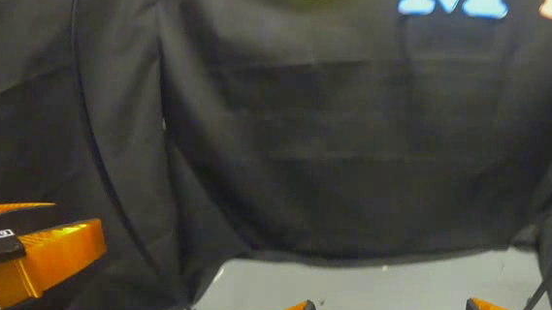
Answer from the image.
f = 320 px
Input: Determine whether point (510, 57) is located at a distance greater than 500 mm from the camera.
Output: yes
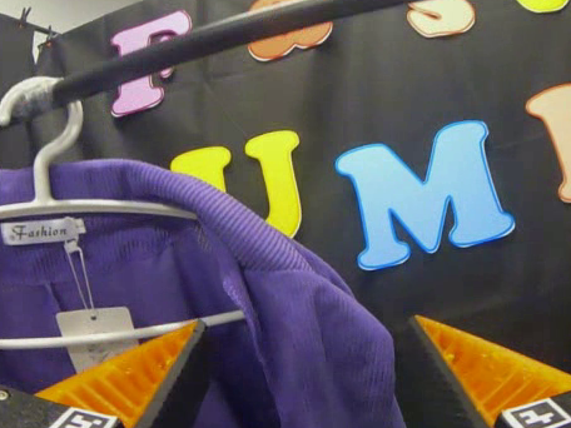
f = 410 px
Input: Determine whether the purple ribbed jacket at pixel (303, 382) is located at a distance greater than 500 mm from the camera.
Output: no
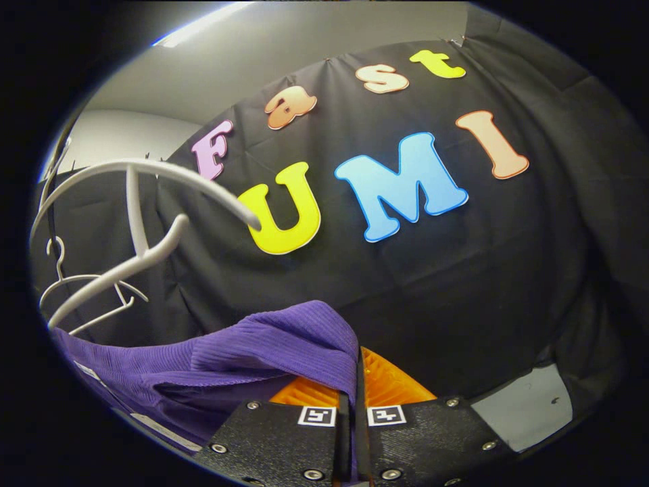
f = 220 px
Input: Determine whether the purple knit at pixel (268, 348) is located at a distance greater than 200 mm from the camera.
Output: no
